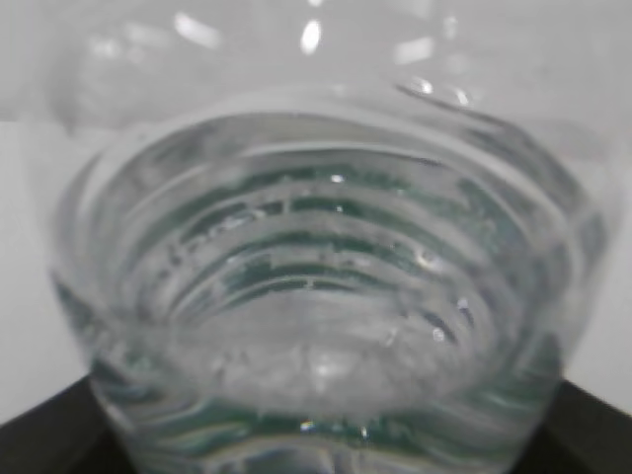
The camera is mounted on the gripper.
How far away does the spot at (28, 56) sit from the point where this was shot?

29 centimetres from the camera.

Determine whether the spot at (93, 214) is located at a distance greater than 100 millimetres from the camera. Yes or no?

yes

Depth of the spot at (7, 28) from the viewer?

I'd estimate 28 centimetres.

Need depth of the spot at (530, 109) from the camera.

I'd estimate 27 centimetres.

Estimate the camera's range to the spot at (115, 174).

Somewhere near 23 centimetres.

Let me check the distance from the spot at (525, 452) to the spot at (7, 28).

Around 33 centimetres, point to point.

